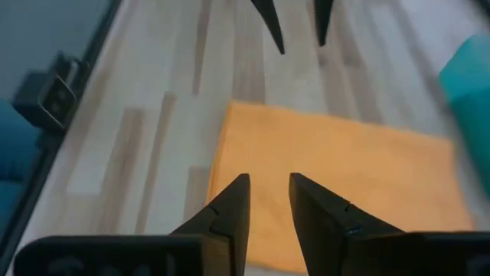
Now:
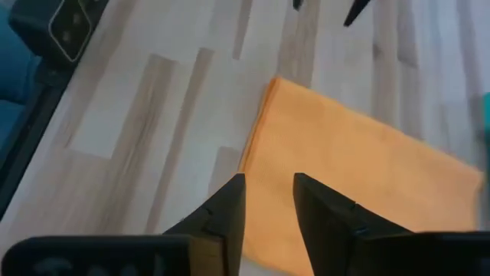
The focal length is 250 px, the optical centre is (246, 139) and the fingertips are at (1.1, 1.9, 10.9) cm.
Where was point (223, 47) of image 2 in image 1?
[184, 89]
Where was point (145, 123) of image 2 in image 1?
[125, 161]
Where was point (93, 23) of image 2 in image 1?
[77, 95]
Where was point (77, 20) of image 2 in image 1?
[63, 95]
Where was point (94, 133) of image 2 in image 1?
[84, 177]
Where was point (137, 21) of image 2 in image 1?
[113, 87]
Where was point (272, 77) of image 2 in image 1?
[228, 104]
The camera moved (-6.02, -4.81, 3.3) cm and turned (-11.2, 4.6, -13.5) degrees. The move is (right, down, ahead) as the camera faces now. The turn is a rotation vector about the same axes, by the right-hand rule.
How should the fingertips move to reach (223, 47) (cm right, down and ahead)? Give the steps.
In image 1: (184, 89)
Lens distortion: small
Without the rotation = (184, 89) rotated by (11.2, -4.6, 13.5) degrees = (178, 17)
Disparity in x = 178 - 223 = -45 px
Pixels from centre = 178 - 246 = -68 px
Depth = (focal length * move right - pixels from centre * move ahead) / disparity = (250 * (-6.02) - (-68) * 3.3) / (-45) = (-1505 - (-224.4)) / (-45) = -1280.6 / (-45) = 28.5 cm
Right of the camera = (x - centre x) * depth / focal length = (223 - 246) * 28.5 / 250 = -2.6 cm
Down from the camera = (y - centre y) * depth / focal length = (47 - 139) * 28.5 / 250 = -10.5 cm
From the fingertips = (right, down, depth) - fingertips = (-2.6, -10.5, 28.5) - (1.1, 1.9, 10.9) = (-3.7, -12.4, 17.6) cm
Between the fingers? no
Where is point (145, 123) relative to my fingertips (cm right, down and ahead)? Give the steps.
In image 1: (125, 161)
Lens distortion: small
Without the rotation = (125, 161) rotated by (11.2, -4.6, 13.5) degrees = (101, 79)
Disparity in x = 101 - 145 = -44 px
Pixels from centre = 101 - 246 = -145 px
Depth = (focal length * move right - pixels from centre * move ahead) / disparity = (250 * (-6.02) - (-145) * 3.3) / (-44) = (-1505 - (-478.5)) / (-44) = -1026.5 / (-44) = 23.3 cm
Right of the camera = (x - centre x) * depth / focal length = (145 - 246) * 23.3 / 250 = -9.4 cm
Down from the camera = (y - centre y) * depth / focal length = (123 - 139) * 23.3 / 250 = -1.5 cm
From the fingertips = (right, down, depth) - fingertips = (-9.4, -1.5, 23.3) - (1.1, 1.9, 10.9) = (-10.5, -3.4, 12.4) cm
Between the fingers? no
